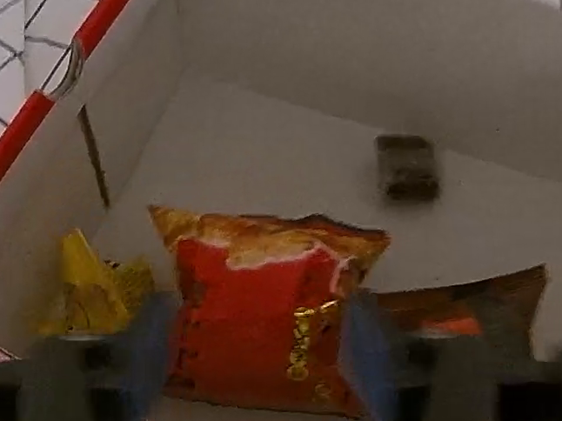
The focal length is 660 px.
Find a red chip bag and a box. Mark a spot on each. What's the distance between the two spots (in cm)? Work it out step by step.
Red chip bag: at (264, 284), depth: about 22.7 cm
Box: at (244, 61), depth: about 34.2 cm
Offset in the image plane: about 9.5 cm
Depth offset = 34.2 - 22.7 = 11.5 cm
Straight-line distance = sqrt(offset in the image plane^2 + depth offset^2) = sqrt(9.5^2 + 11.5^2) = 14.9 cm
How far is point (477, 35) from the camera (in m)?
0.285
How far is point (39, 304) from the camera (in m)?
0.249
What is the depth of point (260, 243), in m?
0.238
